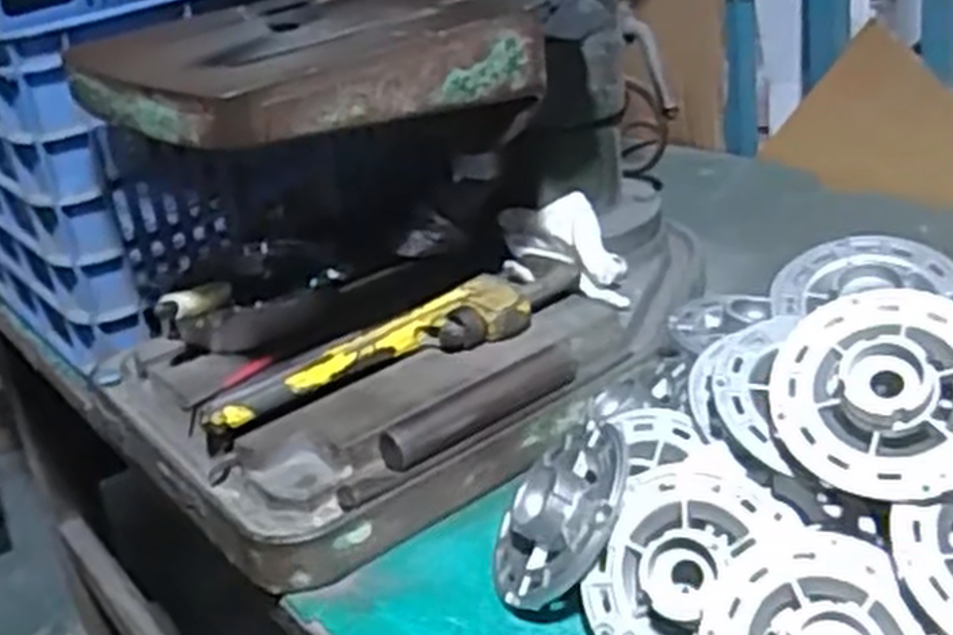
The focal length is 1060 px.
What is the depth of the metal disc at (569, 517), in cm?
59.2
